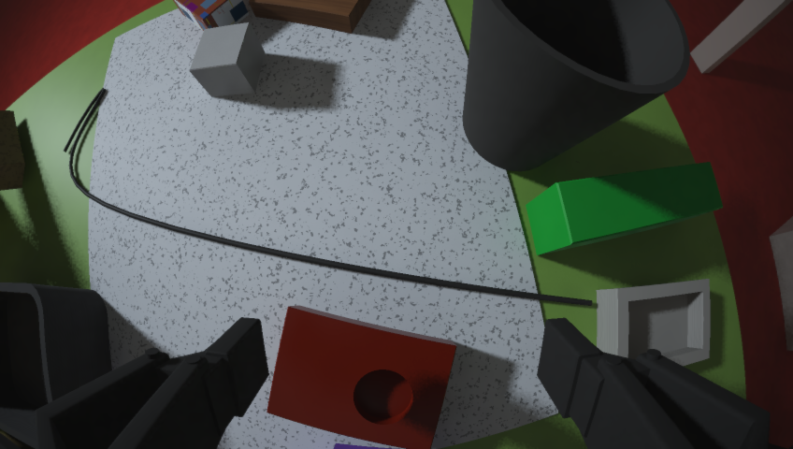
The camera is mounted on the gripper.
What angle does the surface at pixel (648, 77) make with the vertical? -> 7°
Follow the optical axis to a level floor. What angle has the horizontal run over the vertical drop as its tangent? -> 11°
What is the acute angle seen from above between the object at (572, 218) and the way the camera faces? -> 80°
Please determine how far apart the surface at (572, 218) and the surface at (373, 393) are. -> 0.121 metres
